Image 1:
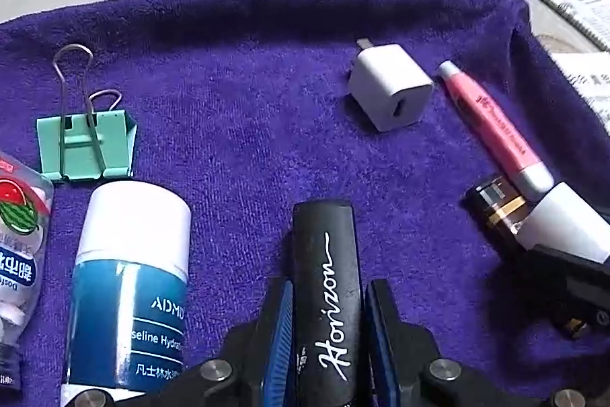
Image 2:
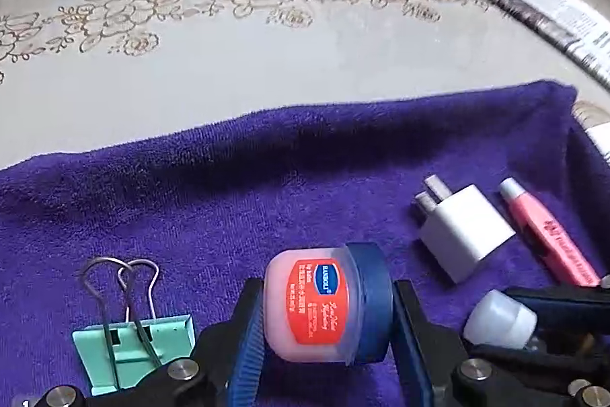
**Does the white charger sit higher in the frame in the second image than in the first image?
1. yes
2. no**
2

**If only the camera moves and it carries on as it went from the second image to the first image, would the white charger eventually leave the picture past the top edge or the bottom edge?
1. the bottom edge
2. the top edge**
2

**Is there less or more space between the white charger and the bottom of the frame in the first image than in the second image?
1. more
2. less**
1

